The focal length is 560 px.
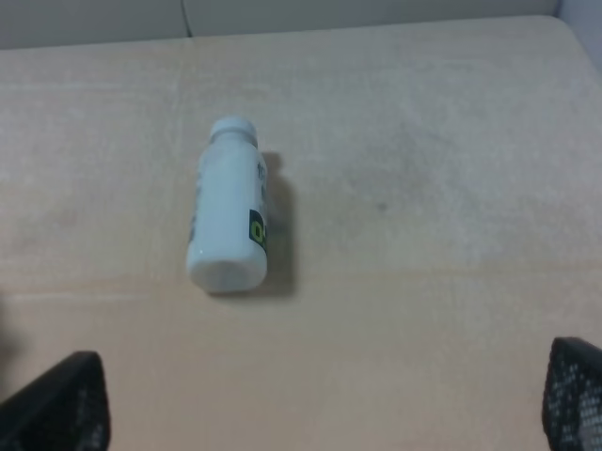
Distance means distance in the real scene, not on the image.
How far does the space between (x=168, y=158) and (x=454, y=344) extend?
0.300 meters

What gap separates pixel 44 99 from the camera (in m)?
0.591

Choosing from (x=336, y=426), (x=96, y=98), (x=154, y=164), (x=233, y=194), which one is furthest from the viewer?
(x=96, y=98)

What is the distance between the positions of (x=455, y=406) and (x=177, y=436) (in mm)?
175

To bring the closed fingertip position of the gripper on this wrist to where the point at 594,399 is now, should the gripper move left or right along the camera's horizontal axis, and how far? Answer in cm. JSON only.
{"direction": "right", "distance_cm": 4.9}

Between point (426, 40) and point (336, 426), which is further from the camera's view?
point (426, 40)

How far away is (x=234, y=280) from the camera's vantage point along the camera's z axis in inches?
15.94

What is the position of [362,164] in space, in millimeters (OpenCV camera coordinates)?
(57, -57, 505)

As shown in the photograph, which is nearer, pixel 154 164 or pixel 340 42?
pixel 154 164

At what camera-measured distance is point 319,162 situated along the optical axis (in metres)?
0.510

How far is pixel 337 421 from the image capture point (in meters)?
0.355

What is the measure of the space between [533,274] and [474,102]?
20.6 cm

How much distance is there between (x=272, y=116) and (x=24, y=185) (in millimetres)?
234

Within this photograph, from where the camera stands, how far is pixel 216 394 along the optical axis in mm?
371

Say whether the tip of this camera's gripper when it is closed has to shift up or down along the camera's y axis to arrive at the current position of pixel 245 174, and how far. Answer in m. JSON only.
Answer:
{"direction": "up", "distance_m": 0.072}

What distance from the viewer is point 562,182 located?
479 mm

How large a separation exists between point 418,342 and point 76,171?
0.336 meters

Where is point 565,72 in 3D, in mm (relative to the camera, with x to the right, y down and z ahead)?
(269, -158, 578)

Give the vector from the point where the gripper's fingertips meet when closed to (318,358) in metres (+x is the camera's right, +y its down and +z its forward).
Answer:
(0.009, 0.057, 0.264)

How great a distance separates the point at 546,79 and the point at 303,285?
13.58 inches

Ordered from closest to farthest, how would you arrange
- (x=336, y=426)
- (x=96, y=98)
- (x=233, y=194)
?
(x=336, y=426), (x=233, y=194), (x=96, y=98)

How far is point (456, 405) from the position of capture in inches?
14.13

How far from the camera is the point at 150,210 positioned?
48.0 cm

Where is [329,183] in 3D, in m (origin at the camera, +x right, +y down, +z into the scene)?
(0.027, -0.040, 0.492)

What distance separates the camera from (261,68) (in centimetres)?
61.1

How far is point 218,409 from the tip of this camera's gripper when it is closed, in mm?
265
